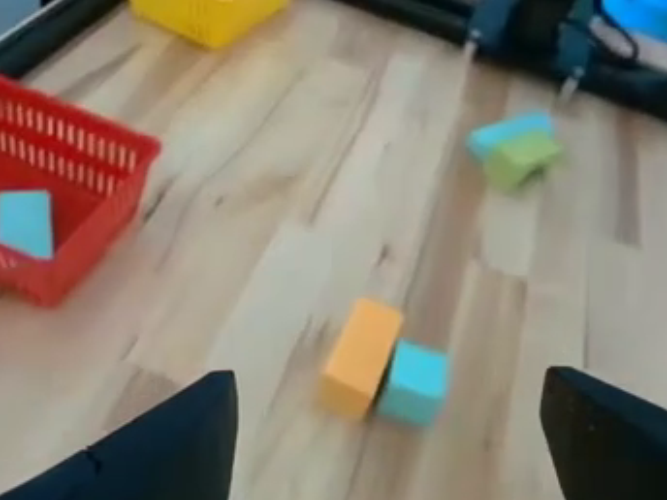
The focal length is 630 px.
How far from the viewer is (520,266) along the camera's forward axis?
1.496 ft

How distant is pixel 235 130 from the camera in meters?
0.49

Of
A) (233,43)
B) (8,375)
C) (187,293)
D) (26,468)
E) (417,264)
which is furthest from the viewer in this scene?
(233,43)

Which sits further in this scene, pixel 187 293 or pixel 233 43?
pixel 233 43

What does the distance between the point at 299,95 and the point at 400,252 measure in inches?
7.13

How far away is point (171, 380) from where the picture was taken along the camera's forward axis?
0.33 m

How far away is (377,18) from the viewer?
2.171 feet

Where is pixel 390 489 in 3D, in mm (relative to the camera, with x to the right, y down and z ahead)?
(30, 125, 319)

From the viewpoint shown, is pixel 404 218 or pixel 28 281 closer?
pixel 28 281

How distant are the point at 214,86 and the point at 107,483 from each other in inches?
19.29

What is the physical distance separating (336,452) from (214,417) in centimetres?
25.3

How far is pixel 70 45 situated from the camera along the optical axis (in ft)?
1.70

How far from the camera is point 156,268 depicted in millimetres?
384

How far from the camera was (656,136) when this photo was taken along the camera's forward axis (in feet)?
2.05

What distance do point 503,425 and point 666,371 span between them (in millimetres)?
139

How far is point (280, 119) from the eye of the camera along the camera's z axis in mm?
512

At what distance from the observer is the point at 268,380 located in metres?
0.35

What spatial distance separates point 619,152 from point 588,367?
271 mm

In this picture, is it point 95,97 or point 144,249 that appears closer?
point 144,249

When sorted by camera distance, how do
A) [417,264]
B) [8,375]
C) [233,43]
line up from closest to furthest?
[8,375], [417,264], [233,43]

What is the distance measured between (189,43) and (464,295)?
1.075 ft

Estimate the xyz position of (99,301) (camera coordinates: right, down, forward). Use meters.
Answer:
(-0.134, 0.030, 0.358)

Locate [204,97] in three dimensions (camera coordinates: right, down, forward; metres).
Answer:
(-0.103, -0.121, 0.510)
